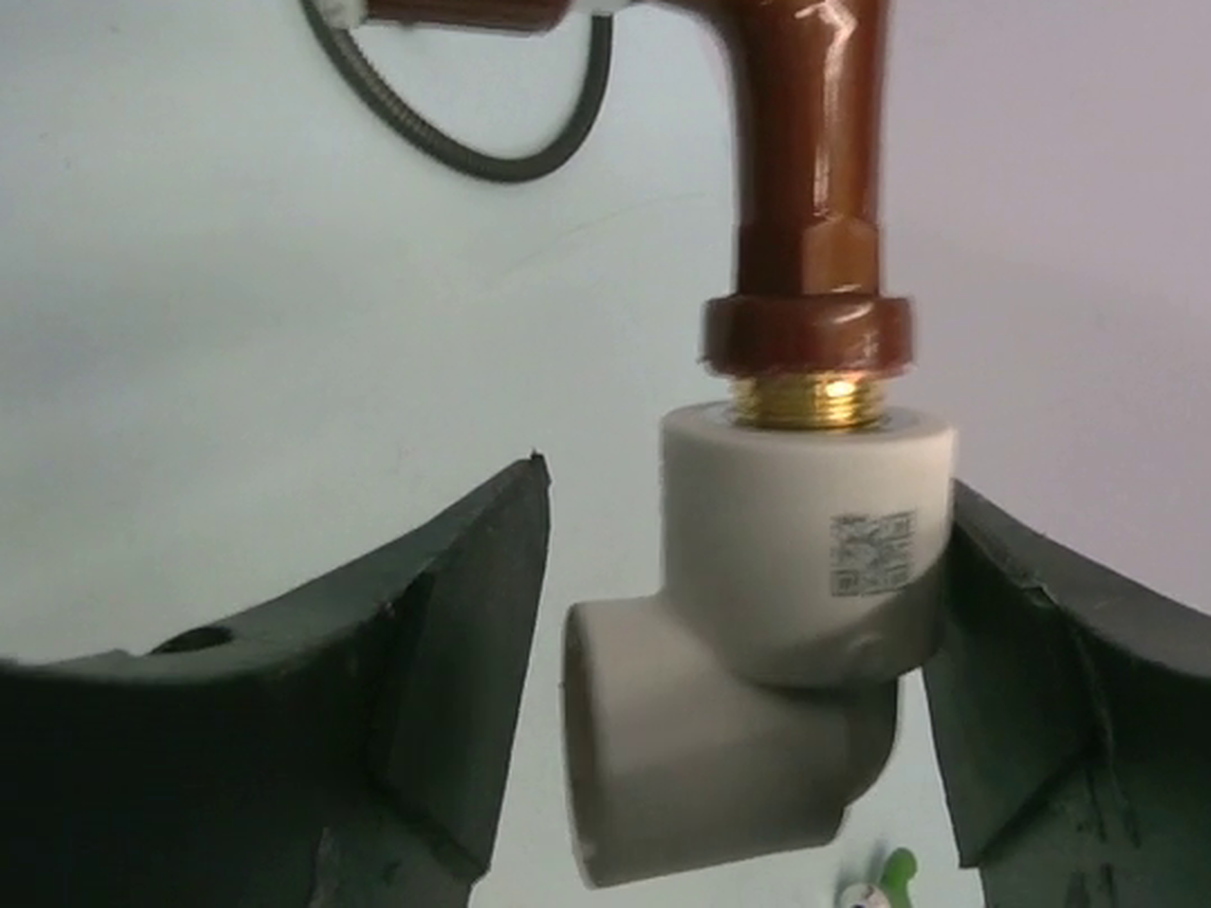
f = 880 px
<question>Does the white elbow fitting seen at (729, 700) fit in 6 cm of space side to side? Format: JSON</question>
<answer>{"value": true}</answer>
